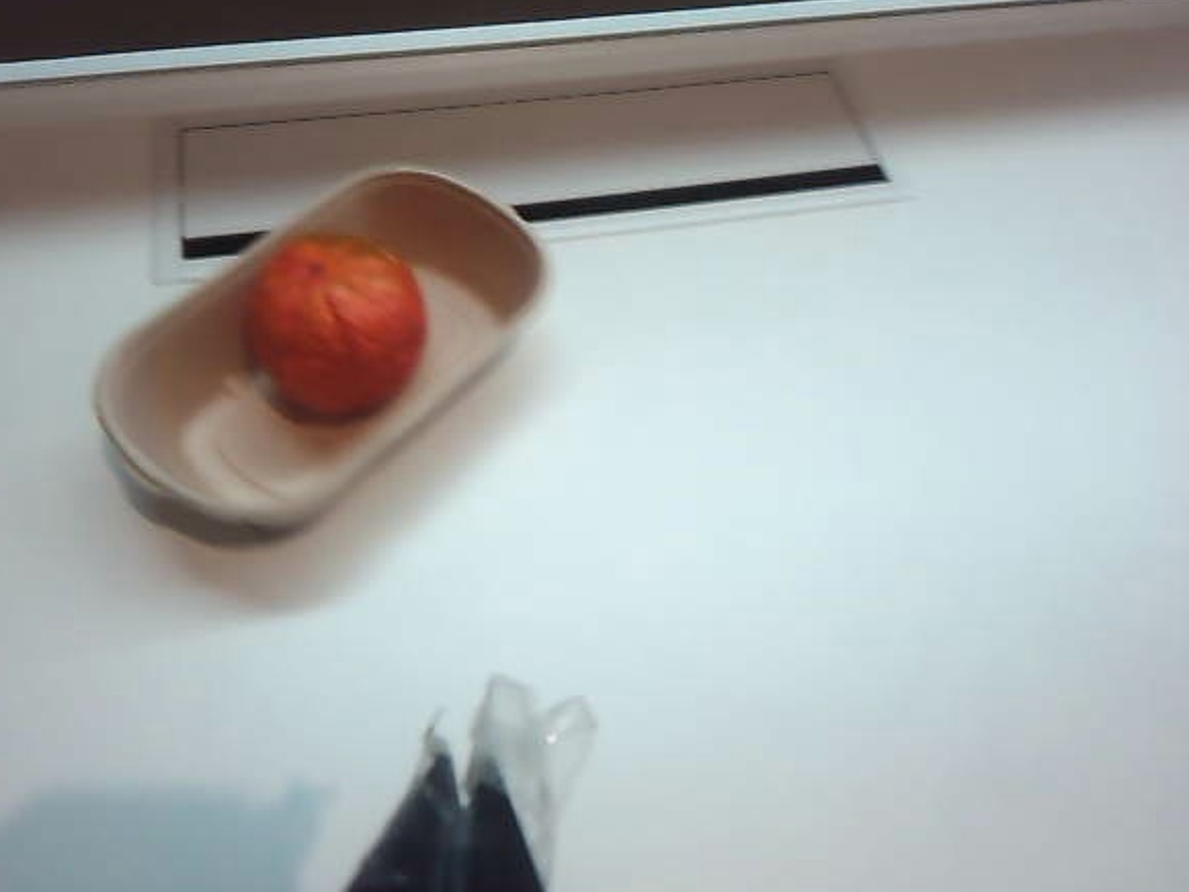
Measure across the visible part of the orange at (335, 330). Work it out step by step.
Real size ~ 7.1 cm
Edge pixels: (244, 330), (427, 330)
Apparent size = 427 - 244 = 183 px
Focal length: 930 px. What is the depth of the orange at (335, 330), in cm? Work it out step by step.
Distance = focal length * real size / apparent size = 930 * 7.1 / 183 = 36.1 cm
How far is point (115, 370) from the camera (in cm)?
35.5
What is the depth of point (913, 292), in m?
0.464
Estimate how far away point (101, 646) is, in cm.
34.5
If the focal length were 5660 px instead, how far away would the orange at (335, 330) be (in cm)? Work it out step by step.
Distance = focal length * real size / apparent size = 5660 * 7.1 / 183 = 219.6 cm
